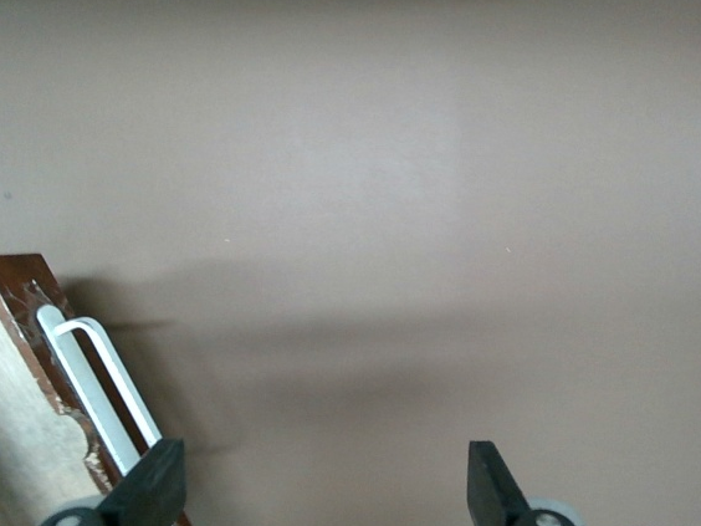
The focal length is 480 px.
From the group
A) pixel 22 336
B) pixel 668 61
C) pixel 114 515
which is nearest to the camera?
pixel 114 515

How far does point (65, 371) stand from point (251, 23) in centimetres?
42.1

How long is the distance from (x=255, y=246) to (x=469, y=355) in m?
0.29

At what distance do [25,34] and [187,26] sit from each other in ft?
0.61

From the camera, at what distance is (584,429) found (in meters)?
0.60

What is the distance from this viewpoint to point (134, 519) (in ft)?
0.38

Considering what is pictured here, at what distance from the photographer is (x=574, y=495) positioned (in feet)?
2.00

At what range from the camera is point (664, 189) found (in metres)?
0.58

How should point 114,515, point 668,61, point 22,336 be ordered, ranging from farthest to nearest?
point 668,61 > point 22,336 > point 114,515

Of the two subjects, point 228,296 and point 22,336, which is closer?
point 22,336

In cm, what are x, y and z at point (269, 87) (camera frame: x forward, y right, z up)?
(56.9, -9.5, 20.6)

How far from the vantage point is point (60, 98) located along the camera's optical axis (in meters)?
0.57

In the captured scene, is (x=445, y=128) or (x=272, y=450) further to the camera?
(x=272, y=450)

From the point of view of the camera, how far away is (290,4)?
1.838 ft

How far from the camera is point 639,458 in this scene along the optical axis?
60.7 centimetres

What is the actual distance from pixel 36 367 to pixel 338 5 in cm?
48.2

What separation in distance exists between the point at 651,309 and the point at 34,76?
0.79 metres

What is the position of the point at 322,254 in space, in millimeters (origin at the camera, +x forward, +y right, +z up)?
(585, -34, 11)

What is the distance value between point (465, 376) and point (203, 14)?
53.3cm

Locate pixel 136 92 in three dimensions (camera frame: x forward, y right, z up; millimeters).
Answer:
(570, -252, 200)

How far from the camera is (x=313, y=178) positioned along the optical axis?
0.58 meters

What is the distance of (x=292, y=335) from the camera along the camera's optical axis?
0.59m

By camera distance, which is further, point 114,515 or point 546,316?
point 546,316
